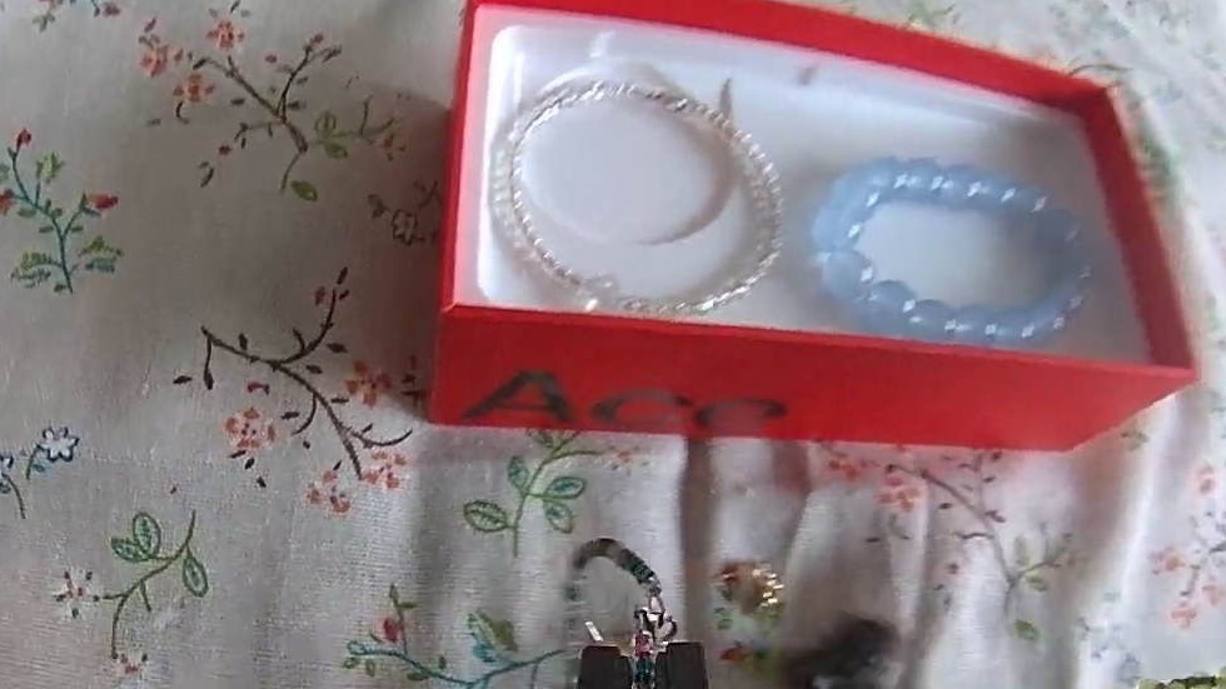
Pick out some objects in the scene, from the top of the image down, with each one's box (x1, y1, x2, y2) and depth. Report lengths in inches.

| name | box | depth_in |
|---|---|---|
| blue beaded bracelet | [812, 159, 1092, 346] | 7.8 |
| small gold jewelry piece | [717, 560, 784, 615] | 8.4 |

